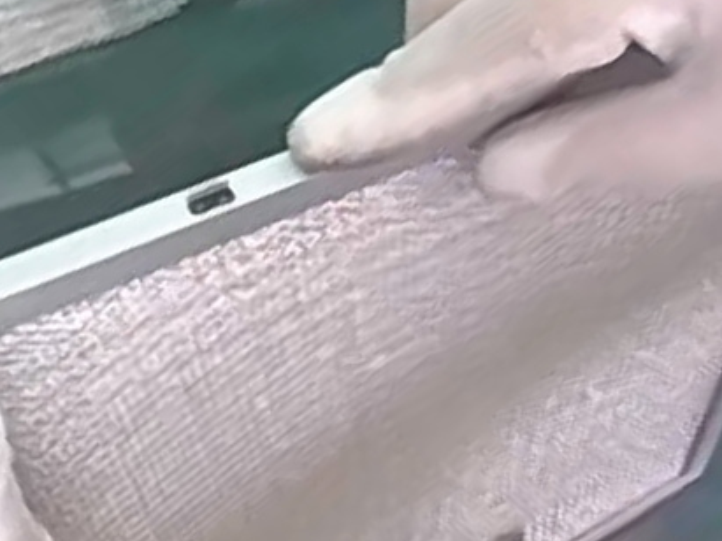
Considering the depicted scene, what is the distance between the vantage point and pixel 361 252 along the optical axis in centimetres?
33.1

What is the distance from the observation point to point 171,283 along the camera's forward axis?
0.308 meters

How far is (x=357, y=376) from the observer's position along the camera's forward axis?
0.376 meters

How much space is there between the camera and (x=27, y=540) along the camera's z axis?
0.308 meters

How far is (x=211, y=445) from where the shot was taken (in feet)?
1.215

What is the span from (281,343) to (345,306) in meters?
0.019

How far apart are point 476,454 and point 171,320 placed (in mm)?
201

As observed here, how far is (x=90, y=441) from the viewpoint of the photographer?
0.345 meters

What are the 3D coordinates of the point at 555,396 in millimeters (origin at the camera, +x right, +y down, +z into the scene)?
(70, 45, 483)

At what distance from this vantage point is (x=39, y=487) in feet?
1.151

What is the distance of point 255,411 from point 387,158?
0.105 meters

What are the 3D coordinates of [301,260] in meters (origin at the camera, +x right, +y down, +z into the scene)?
(-0.014, -0.002, 0.323)

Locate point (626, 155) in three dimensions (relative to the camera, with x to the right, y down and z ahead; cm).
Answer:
(5.9, -2.6, 29.9)

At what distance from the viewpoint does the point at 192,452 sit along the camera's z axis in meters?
0.369

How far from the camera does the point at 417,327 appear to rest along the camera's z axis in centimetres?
37.4
